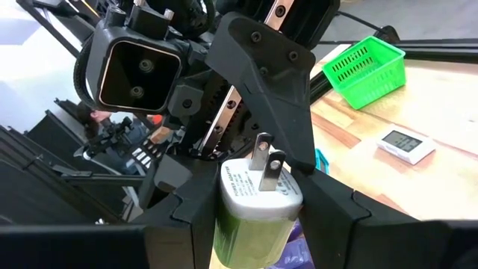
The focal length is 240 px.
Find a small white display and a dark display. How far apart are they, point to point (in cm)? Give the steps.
Small white display: pixel (411, 146), depth ~ 29.4 cm
Dark display: pixel (396, 138), depth ~ 31.7 cm
Difference in the image plane ~ 0.9 cm
Depth difference = 31.7 - 29.4 = 2.3 cm
Distance = sqrt(difference in the image plane**2 + depth difference**2) = sqrt(0.9**2 + 2.3**2) = 2.5 cm
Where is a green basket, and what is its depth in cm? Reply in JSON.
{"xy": [372, 77], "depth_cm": 39.6}
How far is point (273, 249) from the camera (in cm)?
9.7
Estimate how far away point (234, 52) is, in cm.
12.0
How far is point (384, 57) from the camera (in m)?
0.448
